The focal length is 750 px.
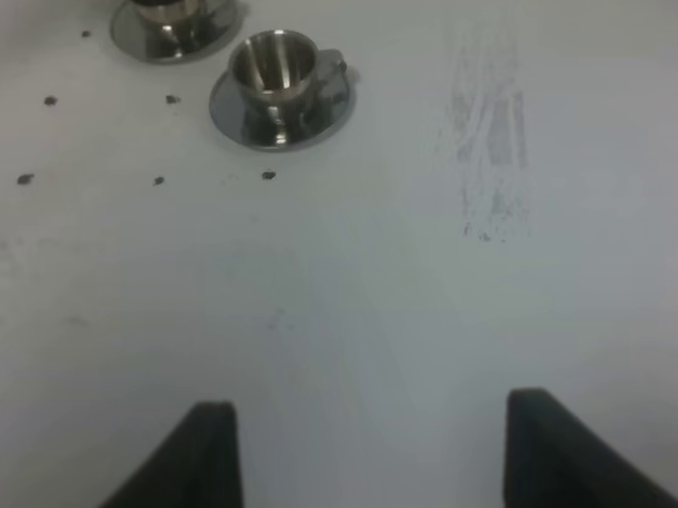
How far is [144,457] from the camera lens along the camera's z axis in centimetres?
36.2

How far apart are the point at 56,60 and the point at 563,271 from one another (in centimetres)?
38.9

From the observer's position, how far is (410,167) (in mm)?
456

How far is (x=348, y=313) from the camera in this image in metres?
0.399

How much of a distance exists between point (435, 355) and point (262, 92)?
189 mm

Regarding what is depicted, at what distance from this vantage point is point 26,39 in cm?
57.0

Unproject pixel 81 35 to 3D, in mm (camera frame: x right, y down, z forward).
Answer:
(-193, -164, 567)

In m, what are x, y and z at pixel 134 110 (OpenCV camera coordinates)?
(-0.139, -0.098, 0.512)

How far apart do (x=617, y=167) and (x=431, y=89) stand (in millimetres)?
129

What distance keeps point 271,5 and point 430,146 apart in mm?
190

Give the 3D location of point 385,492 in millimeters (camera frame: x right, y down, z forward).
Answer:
(21, 107, 342)

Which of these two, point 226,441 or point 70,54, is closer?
point 226,441

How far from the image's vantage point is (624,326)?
14.94 inches

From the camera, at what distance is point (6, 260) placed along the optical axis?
0.444m

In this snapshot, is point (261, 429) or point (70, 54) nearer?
point (261, 429)

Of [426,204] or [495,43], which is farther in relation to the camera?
[495,43]

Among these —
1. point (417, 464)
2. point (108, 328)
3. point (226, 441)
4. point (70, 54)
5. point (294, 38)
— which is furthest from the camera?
point (70, 54)

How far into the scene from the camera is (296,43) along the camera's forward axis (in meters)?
0.480

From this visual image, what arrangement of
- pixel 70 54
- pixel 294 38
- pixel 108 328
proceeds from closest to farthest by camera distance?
1. pixel 108 328
2. pixel 294 38
3. pixel 70 54

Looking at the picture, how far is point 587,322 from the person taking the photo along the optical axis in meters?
0.383

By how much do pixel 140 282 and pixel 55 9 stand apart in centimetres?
28.7

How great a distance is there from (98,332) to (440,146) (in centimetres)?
22.8

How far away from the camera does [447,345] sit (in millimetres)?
383
